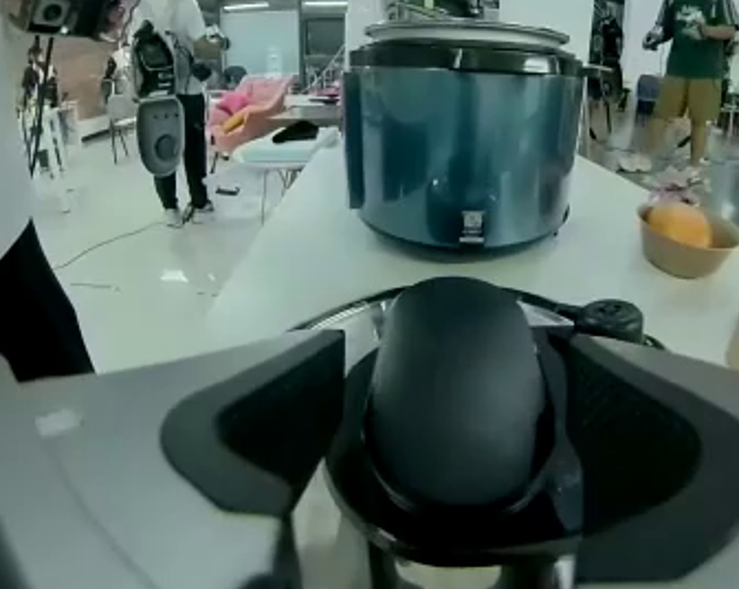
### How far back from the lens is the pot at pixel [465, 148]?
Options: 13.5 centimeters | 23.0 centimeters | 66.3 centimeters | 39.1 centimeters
23.0 centimeters

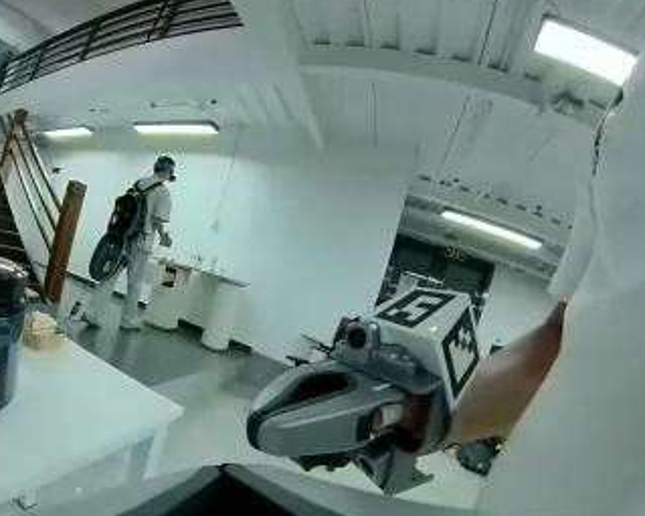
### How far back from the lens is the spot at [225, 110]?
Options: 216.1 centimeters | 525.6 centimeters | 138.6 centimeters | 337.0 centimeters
337.0 centimeters

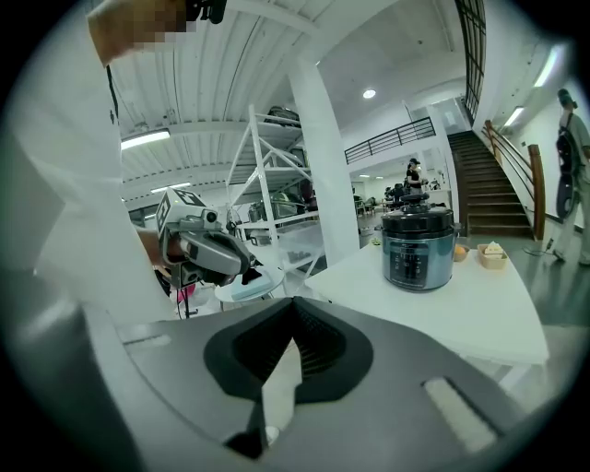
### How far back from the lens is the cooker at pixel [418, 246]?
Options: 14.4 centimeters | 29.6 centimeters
29.6 centimeters

